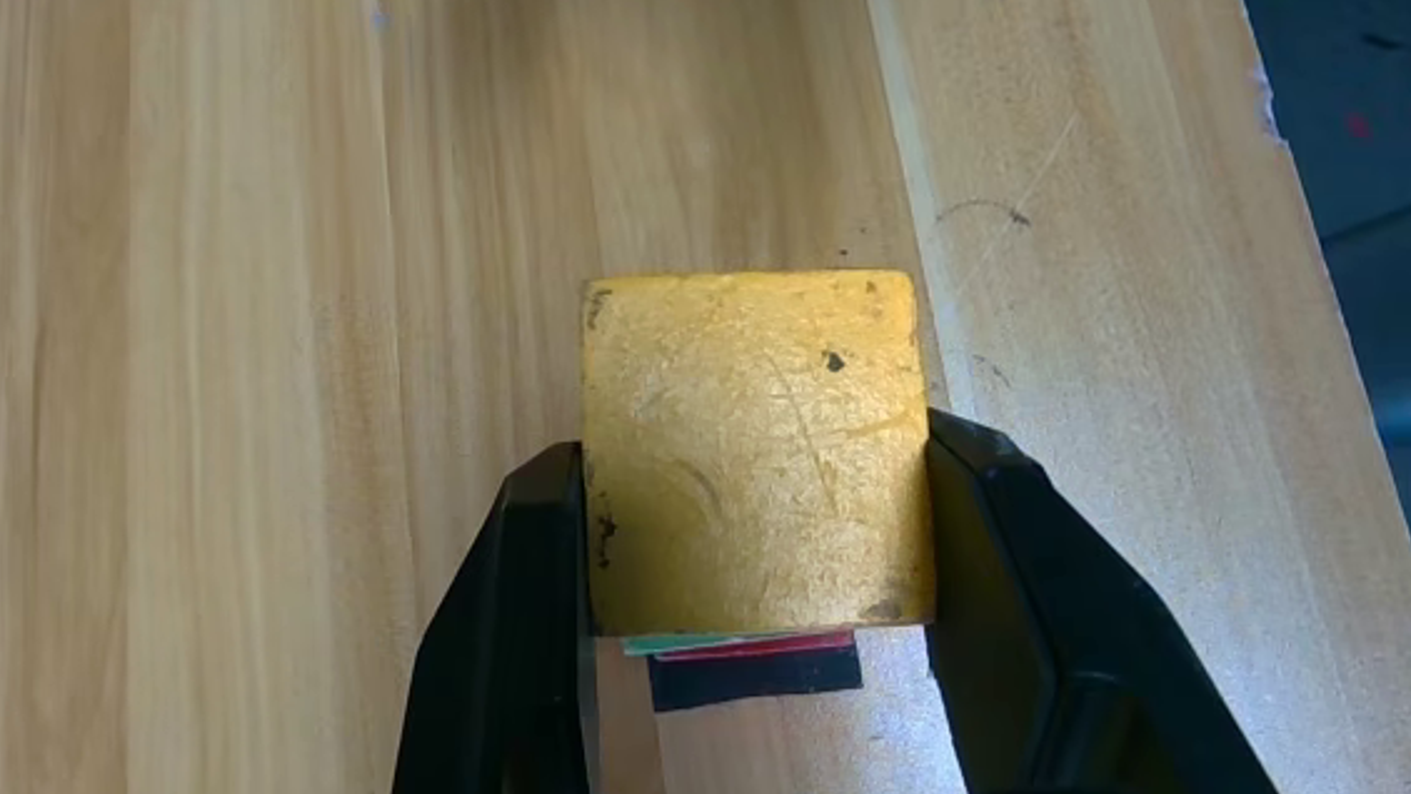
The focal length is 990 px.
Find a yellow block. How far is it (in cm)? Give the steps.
Position in the image: (755, 435)
Opposite edges: (749, 276), (763, 630)
Size in the image = sqrt((763 - 749)**2 + (630 - 276)**2) = 354 px
Actual size ~ 4.0 cm
Depth = focal length * actual size / size in the image = 990 * 4.0 / 354 = 11.2 cm
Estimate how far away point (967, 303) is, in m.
0.246
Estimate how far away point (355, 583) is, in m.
0.253
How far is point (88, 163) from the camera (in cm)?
29.8
